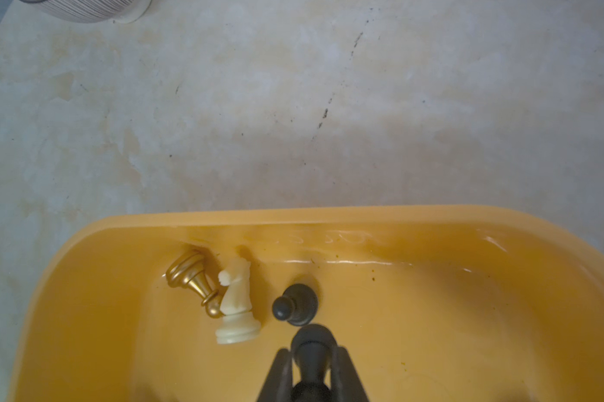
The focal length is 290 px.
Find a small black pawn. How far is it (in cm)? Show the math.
Pixel: (296, 306)
Edge pixels: (282, 320), (313, 290)
Apparent size = sqrt((313 - 282)^2 + (320 - 290)^2) = 43 px
True size ≈ 2.3 cm
Depth = focal length * true size / apparent size = 290 * 2.3 / 43 = 15.5 cm
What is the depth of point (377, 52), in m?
0.191
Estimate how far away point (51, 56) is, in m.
0.294
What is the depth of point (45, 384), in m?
0.139
